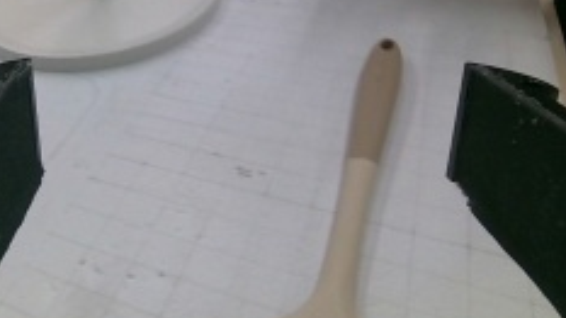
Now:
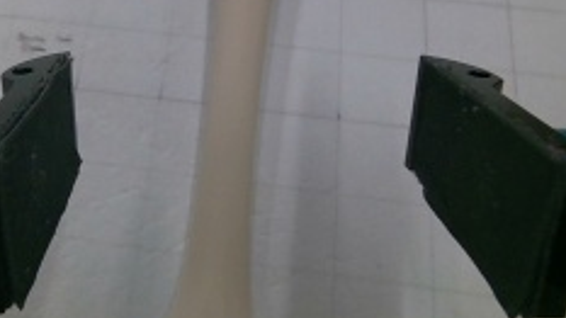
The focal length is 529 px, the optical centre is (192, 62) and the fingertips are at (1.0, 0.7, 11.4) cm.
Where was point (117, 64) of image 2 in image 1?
[289, 188]
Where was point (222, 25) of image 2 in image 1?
[348, 173]
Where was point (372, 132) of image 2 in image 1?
[436, 244]
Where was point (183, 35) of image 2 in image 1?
[326, 180]
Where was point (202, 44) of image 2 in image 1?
[337, 187]
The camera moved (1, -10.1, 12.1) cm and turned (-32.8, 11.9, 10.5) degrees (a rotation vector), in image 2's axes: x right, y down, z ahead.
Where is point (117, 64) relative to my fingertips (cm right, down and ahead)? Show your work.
Match in image 1: (289, 188)
Lens distortion: small
Without the rotation = (289, 188) rotated by (32.8, -11.9, -10.5) degrees = (170, -133)
Shift in y = -133 - 64 = -197 px
Pixels from centre = -133 - 62 = -195 px
Depth = (focal length × move down - pixels from centre × move ahead) / shift = (529 × (-10.1) - (-195) × 12.1) / (-197) = (-5342.9 - (-2359.5)) / (-197) = -2983.4 / (-197) = 15.1 cm
Right of the camera = (x - centre x) × depth / focal length = (117 - 192) × 15.1 / 529 = -2.1 cm
Down from the camera = (y - centre y) × depth / focal length = (64 - 62) × 15.1 / 529 = 0.1 cm
Offset = (right, down, depth) - fingertips = (-2.1, 0.1, 15.1) - (1.0, 0.7, 11.4) = (-3.1, -0.6, 3.7) cm
Between the fingers? no
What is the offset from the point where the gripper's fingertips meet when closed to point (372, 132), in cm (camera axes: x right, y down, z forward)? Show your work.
Match in image 1: (436, 244)
Lens distortion: small
Without the rotation = (436, 244) rotated by (32.8, -11.9, -10.5) degrees = (309, -104)
Shift in y = -104 - 132 = -236 px
Pixels from centre = -104 - 62 = -166 px
Depth = (focal length × move down - pixels from centre × move ahead) / shift = (529 × (-10.1) - (-166) × 12.1) / (-236) = (-5342.9 - (-2008.6)) / (-236) = -3334.3 / (-236) = 14.1 cm
Right of the camera = (x - centre x) × depth / focal length = (372 - 192) × 14.1 / 529 = 4.8 cm
Down from the camera = (y - centre y) × depth / focal length = (132 - 62) × 14.1 / 529 = 1.9 cm
Offset = (right, down, depth) - fingertips = (4.8, 1.9, 14.1) - (1.0, 0.7, 11.4) = (3.8, 1.2, 2.7) cm
Between the fingers? no
